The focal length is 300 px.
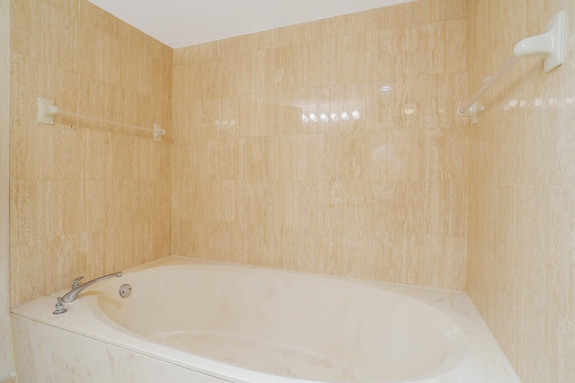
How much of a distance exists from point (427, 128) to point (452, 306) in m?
0.95

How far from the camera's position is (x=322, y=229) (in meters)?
1.94

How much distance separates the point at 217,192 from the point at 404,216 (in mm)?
1301

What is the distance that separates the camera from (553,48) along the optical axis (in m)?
0.71

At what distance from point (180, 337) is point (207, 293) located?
315mm

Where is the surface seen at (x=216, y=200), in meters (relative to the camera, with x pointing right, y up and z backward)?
(-0.52, -0.07, -2.25)

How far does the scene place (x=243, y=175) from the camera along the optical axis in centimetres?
216

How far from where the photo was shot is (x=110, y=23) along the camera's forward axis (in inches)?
75.4

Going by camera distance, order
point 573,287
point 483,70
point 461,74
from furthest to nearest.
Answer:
point 461,74
point 483,70
point 573,287

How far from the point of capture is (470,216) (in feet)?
5.23

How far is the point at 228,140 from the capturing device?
2203mm

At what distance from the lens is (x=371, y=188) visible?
181 centimetres

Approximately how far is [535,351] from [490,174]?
668mm

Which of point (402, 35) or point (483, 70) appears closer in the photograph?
point (483, 70)

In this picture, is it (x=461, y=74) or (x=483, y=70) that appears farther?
(x=461, y=74)

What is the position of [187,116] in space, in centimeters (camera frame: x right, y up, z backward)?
(-78, 58, -235)

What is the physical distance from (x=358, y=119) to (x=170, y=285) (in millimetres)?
1650

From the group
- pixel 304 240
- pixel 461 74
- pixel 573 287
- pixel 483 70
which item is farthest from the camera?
pixel 304 240

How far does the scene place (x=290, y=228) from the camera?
203 cm

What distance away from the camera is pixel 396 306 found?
5.20ft

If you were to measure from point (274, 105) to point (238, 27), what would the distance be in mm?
583

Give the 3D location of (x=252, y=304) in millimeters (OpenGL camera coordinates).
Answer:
(-224, -731, -1956)

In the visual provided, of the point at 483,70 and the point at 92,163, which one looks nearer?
the point at 483,70
